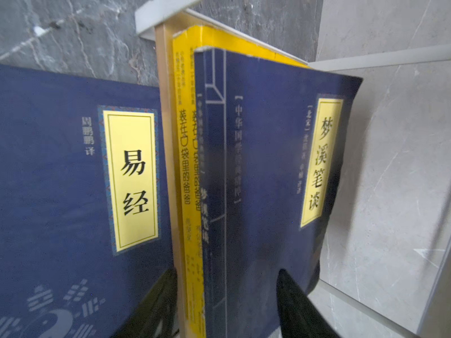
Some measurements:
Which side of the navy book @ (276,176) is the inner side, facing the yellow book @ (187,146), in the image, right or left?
Left
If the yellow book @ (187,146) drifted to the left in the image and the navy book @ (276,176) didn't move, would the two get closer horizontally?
No
